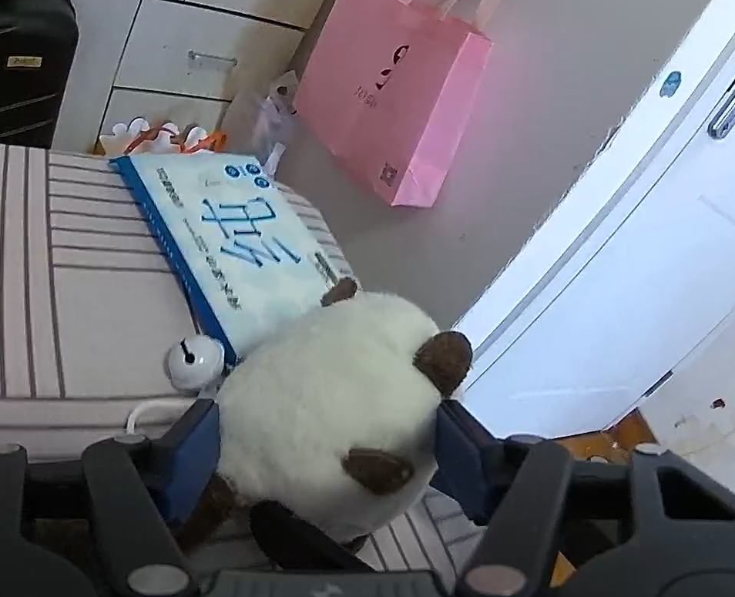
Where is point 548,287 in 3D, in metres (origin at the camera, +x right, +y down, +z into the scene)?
(0.257, -0.014, 0.787)

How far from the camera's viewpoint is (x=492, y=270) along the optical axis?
2.402ft

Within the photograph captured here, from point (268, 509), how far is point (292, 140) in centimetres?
98.0

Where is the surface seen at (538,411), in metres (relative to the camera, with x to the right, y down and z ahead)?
(0.369, 0.242, 1.181)

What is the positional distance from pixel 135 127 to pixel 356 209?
46.5 cm

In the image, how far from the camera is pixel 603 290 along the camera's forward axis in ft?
2.844

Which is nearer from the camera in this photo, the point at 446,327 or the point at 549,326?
the point at 446,327

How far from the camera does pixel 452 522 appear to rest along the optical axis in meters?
0.215

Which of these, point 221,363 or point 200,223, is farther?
point 200,223

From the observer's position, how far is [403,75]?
749mm

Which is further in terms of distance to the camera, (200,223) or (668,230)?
(668,230)

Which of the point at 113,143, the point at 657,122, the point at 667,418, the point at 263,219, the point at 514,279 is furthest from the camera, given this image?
the point at 667,418

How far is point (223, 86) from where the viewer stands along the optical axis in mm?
1043

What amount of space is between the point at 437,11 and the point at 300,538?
0.764 metres

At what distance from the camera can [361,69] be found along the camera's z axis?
81.1cm

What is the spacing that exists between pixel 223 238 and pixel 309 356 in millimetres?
115

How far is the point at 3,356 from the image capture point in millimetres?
160

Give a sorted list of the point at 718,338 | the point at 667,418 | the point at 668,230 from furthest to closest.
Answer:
the point at 667,418 > the point at 718,338 > the point at 668,230

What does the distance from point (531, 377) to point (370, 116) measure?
0.547m

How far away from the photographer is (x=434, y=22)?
2.315 feet

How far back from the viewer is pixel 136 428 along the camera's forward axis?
0.172m

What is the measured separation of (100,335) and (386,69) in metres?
0.694

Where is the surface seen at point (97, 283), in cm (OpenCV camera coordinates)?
(-10.3, -0.6, 20.4)
